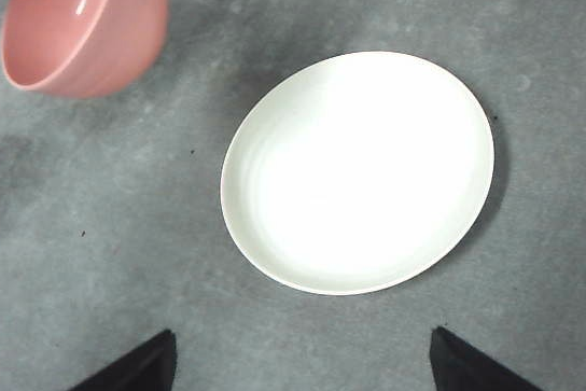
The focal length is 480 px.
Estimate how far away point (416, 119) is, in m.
0.371
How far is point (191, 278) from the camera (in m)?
0.386
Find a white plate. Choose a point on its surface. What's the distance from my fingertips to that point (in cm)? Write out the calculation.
Where the fingertips would meet: pixel (305, 344), depth ≈ 12.3 cm
White plate: pixel (356, 175), depth ≈ 37.2 cm
Ahead = object depth - fingertip depth = 37.2 - 12.3 = 24.9 cm
Right of the fingertips ≈ 4.1 cm
Down from the fingertips ≈ -7.0 cm
Distance = sqrt(ahead^2 + right^2 + down^2) = sqrt(24.9^2 + 4.1^2 + (-7.0)^2) = 26.2 cm
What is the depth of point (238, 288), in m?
0.371
